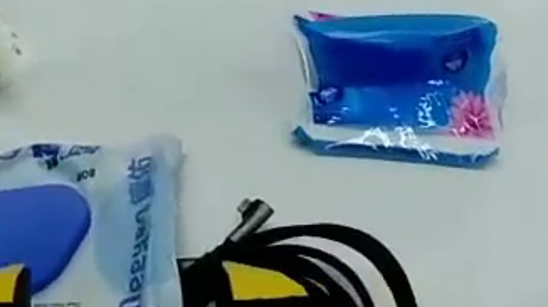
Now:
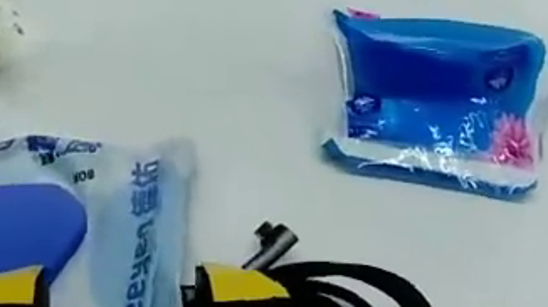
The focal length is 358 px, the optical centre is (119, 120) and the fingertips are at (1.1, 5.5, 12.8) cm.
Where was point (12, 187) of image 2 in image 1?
[22, 190]
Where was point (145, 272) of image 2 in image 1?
[145, 250]
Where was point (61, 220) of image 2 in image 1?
[68, 214]
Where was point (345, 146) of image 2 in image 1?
[312, 132]
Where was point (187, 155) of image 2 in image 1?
[174, 150]
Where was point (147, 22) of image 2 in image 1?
[132, 37]
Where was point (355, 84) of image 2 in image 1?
[318, 78]
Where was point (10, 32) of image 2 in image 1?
[9, 53]
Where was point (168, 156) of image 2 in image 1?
[159, 152]
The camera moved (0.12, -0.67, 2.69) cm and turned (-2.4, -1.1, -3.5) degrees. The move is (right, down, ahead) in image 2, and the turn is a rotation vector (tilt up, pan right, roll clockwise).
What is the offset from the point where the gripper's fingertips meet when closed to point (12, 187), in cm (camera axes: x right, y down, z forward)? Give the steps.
Same point in image 1: (22, 190)
Lens distortion: small
With the camera's turn undone = (22, 190) rotated by (2.4, 1.1, 3.5) degrees = (26, 168)
Disparity in y = 168 − 187 = -19 px
Pixels from centre = 168 − 120 = 48 px
Depth = (focal length × move down − pixels from centre × move ahead) ÷ disparity = (358 × (-0.67) − 48 × 2.69) ÷ (-19) = (-239.86 − 129.12) ÷ (-19) = -368.98 ÷ (-19) = 19.4 cm
Right of the camera ≈ -6.1 cm
Down from the camera ≈ 3.8 cm
Offset = (right, down, depth) − fingertips = (-6.1, 3.8, 19.4) − (1.1, 5.5, 12.8) = (-7.2, -1.7, 6.6) cm
Between the fingers? no
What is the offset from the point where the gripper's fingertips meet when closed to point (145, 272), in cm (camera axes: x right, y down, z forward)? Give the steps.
Same point in image 1: (145, 250)
Lens distortion: too large to triangulate
Depth ≈ 13.0 cm
Right of the camera ≈ 1.0 cm
Down from the camera ≈ 6.0 cm
Offset = (right, down, depth) − fingertips = (1.0, 6.0, 13.0) − (1.1, 5.5, 12.8) = (-0.1, 0.5, 0.2) cm
Between the fingers? yes
